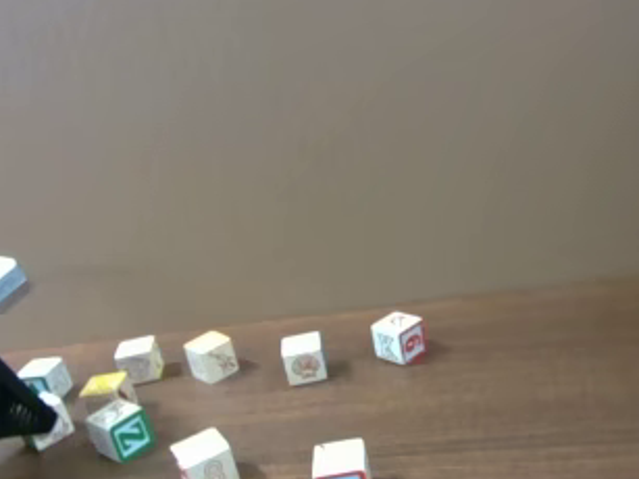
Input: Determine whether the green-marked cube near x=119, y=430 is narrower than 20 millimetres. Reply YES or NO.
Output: NO.
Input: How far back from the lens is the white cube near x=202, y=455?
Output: 410 millimetres.
